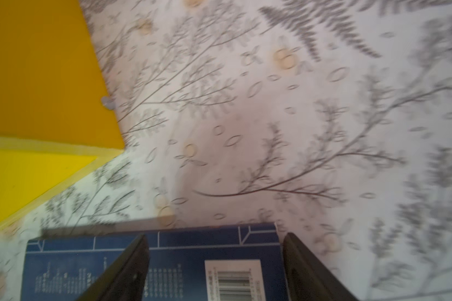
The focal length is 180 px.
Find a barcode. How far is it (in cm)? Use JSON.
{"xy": [235, 298], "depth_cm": 9.1}
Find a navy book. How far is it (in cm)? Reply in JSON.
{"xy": [216, 268], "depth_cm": 9.6}
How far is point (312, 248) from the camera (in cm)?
9.3
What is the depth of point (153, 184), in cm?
12.5
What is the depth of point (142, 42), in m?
0.142
